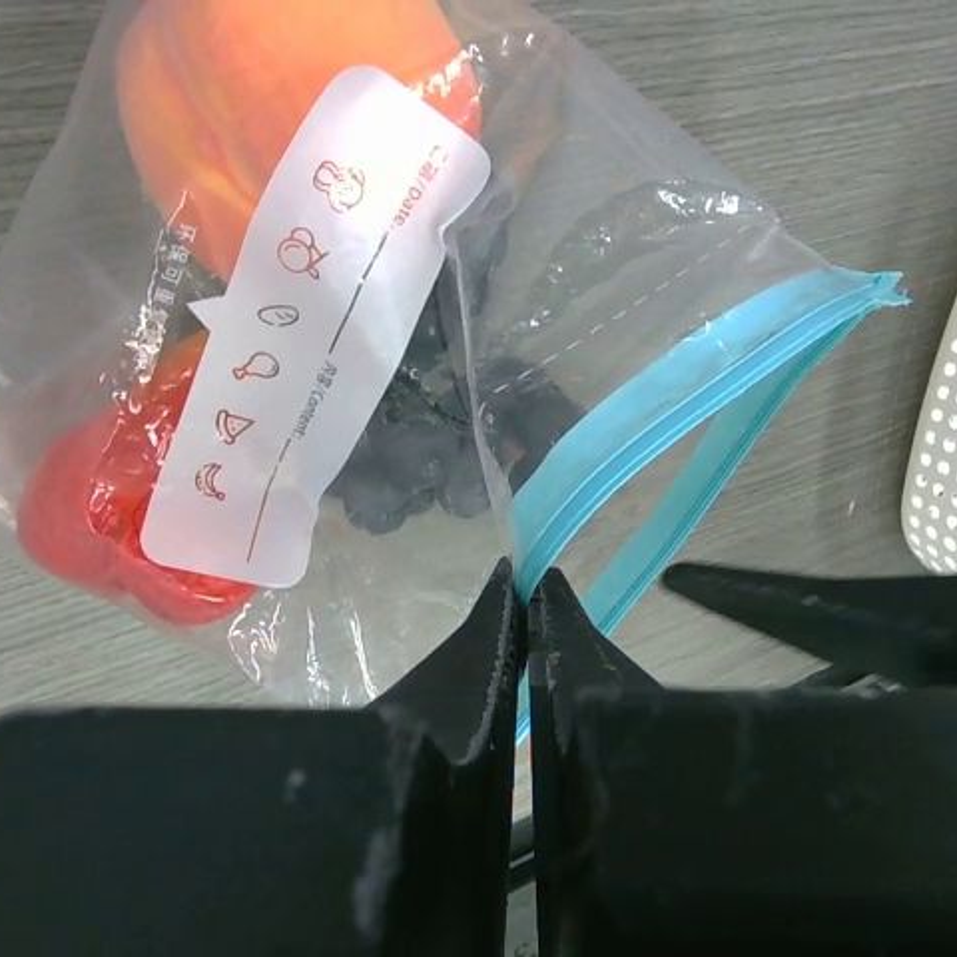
Query: Can the hand, opened 2 centimetres, get around the white printed label?
a. Yes b. No
Result: b. No
Query: Compute the real length of the white printed label.
a. 80.7 centimetres b. 20.4 centimetres c. 10.3 centimetres d. 40.6 centimetres
Result: c. 10.3 centimetres
